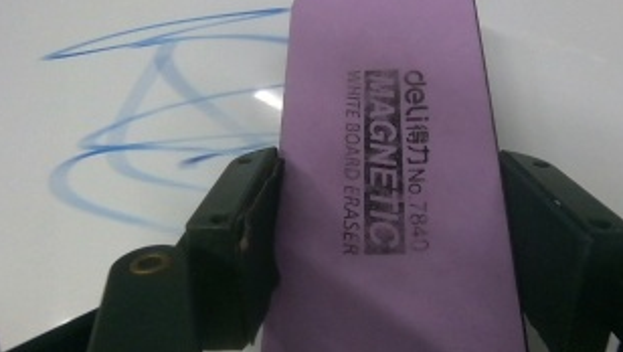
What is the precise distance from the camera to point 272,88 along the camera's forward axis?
0.148 meters

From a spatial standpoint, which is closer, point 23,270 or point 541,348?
point 541,348

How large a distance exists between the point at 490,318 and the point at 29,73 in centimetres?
18.2

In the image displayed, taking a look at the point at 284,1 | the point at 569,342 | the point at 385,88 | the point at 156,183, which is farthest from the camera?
the point at 284,1

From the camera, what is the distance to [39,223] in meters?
0.145

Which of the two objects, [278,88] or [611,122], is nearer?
[611,122]

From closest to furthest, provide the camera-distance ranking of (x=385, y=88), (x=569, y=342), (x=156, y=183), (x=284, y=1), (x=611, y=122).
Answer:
(x=569, y=342) < (x=385, y=88) < (x=611, y=122) < (x=156, y=183) < (x=284, y=1)

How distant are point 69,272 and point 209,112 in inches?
2.50

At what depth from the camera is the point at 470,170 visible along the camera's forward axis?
0.082 meters

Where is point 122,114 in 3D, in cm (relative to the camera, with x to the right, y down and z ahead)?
(-6.5, -2.1, 15.6)

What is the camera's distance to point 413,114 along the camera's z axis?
8.9 cm

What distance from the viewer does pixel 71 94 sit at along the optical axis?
16.5cm

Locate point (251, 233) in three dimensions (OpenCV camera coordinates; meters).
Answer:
(-0.010, 0.009, 0.074)

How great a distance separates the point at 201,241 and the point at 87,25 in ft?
0.486

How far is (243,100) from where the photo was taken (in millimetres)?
148

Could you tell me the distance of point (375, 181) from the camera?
0.085 meters

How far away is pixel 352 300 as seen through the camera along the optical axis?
0.260ft

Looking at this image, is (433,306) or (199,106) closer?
(433,306)

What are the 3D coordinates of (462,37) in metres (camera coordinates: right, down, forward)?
(0.033, -0.030, 0.093)

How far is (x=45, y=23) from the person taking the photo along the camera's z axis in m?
0.184

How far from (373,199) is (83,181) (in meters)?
0.107

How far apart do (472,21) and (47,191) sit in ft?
0.457

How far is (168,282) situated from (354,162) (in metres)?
0.042
